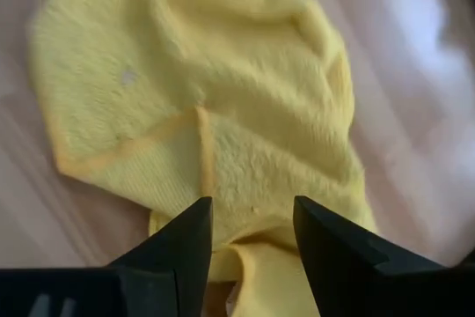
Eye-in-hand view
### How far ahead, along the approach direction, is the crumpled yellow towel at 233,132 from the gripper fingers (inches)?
Around 2.1 inches forward.

